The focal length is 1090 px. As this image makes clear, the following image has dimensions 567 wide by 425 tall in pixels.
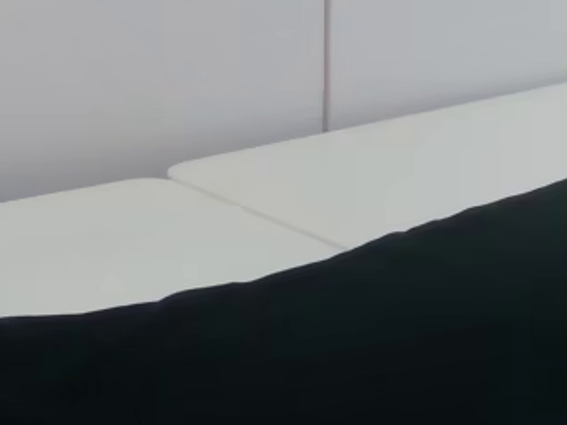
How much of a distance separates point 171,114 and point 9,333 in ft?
1.243

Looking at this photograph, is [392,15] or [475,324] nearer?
[475,324]

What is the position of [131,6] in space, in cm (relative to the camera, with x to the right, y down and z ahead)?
(-11.5, -15.5, 83.7)

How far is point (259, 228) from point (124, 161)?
0.678 ft

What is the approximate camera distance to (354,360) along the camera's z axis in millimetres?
512

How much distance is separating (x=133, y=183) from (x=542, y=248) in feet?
1.006

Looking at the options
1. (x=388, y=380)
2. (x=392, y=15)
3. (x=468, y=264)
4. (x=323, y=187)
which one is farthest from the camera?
(x=392, y=15)

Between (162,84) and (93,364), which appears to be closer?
(93,364)

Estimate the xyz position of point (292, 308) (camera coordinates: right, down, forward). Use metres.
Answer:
(0.005, 0.050, 0.570)

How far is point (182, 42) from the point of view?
869mm

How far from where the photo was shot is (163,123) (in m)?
0.879

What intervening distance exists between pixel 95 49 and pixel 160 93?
0.066m

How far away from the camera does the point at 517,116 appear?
3.253ft

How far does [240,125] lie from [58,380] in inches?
18.24

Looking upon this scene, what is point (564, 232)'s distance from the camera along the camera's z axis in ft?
2.251

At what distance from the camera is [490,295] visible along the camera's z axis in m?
0.587

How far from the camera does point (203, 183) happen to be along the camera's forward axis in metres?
0.806

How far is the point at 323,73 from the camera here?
950 mm

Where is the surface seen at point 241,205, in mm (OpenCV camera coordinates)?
(-28, -5, 755)

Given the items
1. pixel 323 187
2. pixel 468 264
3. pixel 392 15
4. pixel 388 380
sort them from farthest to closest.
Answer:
pixel 392 15
pixel 323 187
pixel 468 264
pixel 388 380

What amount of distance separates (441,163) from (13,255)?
34.7cm

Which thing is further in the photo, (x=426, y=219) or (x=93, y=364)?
(x=426, y=219)

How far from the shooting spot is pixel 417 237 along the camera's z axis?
678mm
